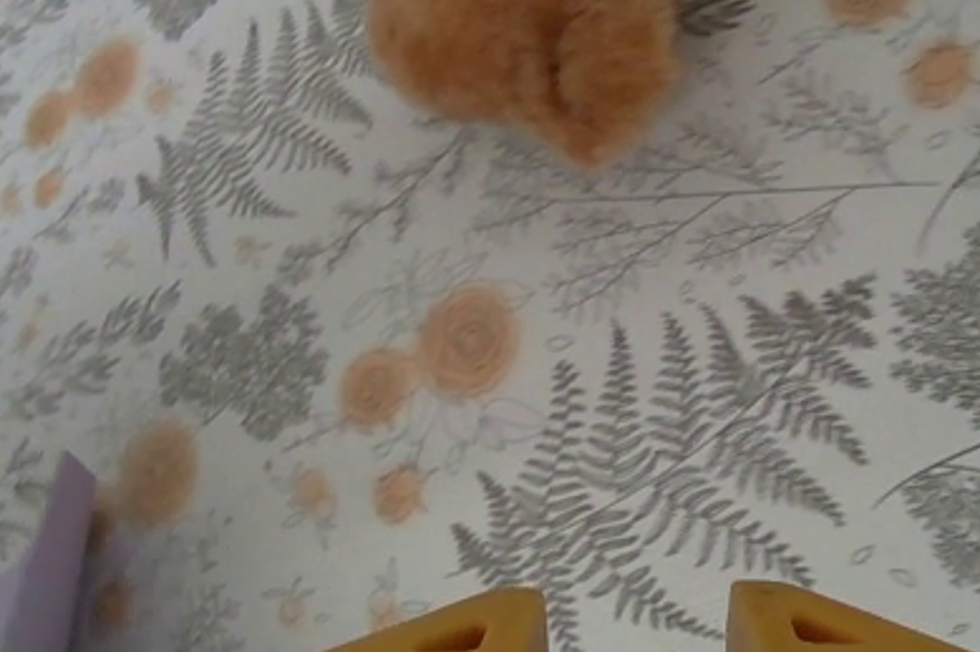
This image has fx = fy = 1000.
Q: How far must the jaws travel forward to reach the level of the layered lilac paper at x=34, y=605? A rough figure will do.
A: I'd say 20 centimeters.
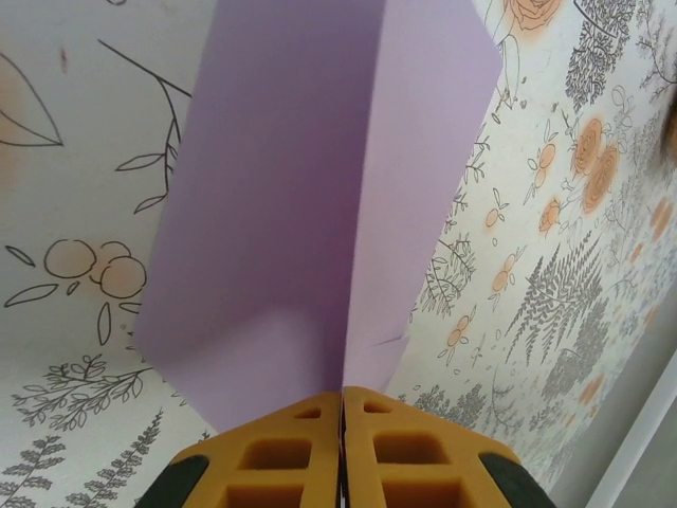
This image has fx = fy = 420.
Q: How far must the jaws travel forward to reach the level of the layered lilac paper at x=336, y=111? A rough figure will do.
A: I'd say 4 centimeters.
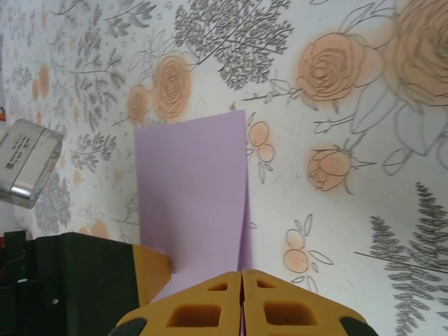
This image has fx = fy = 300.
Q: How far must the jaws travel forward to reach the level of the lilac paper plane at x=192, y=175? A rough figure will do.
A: I'd say 9 centimeters.
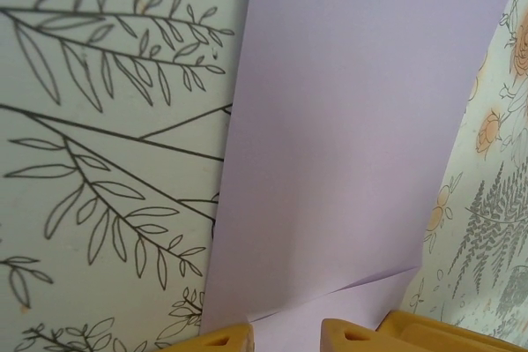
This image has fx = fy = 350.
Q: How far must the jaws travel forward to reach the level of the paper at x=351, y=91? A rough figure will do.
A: I'd say 2 centimeters.
